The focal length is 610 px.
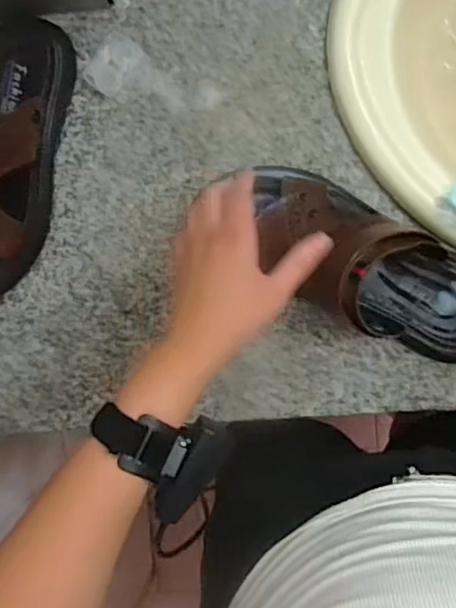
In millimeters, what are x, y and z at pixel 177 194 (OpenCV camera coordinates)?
(-49, -106, 578)

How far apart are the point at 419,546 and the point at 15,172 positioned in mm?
446

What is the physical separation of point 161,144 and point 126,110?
49 mm

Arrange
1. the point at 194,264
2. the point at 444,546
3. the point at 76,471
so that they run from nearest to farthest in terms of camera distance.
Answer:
1. the point at 444,546
2. the point at 76,471
3. the point at 194,264

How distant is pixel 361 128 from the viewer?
0.547 metres

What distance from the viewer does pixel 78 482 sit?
1.267 ft

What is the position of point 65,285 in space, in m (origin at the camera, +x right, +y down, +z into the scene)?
(-0.160, -0.019, 0.599)

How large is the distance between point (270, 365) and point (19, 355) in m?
0.249

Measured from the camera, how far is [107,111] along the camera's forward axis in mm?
584

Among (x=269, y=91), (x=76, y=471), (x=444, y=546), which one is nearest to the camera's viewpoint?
(x=444, y=546)

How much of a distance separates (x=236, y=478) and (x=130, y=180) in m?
0.541

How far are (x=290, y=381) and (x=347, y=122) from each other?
245 mm

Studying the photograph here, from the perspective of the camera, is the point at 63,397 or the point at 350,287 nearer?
the point at 350,287

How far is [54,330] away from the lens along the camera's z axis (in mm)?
603

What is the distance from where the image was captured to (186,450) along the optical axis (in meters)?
0.425

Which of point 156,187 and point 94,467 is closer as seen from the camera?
point 94,467

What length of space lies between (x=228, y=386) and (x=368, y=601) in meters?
0.269

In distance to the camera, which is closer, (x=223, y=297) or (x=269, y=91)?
(x=223, y=297)

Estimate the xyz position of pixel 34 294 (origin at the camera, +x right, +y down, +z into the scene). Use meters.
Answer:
(-0.191, -0.010, 0.603)

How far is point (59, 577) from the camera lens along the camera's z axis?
1.185ft

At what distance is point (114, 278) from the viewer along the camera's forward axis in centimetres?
59.2

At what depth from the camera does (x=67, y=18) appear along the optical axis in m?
0.578

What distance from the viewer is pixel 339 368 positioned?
0.572 meters
